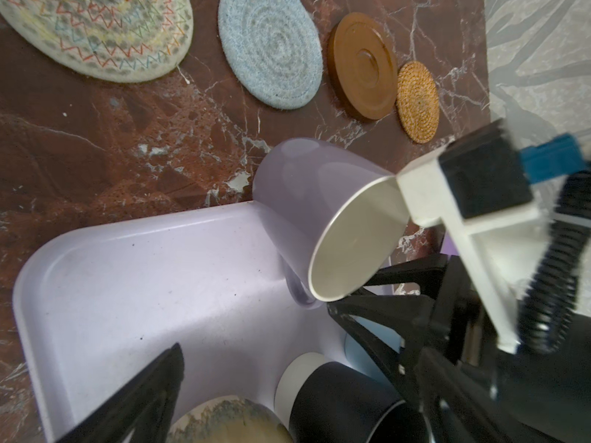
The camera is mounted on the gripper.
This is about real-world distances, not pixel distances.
Straight-line distance, point 157,373 to point 556,258? Round it. Write numbers in words.
=> fifteen centimetres
Straight-line distance, point 65,114 to point 180,197? Round it. Write numbers in words.
=> eight centimetres
Straight-line distance, point 424,357 to point 181,95? Round it. Write numbers in words.
=> twenty-one centimetres
Distance from camera: which is greater, point 157,373 or point 181,95?
=> point 181,95
Is point 556,258 further back in the scene than point 338,403? True or false?
=> false
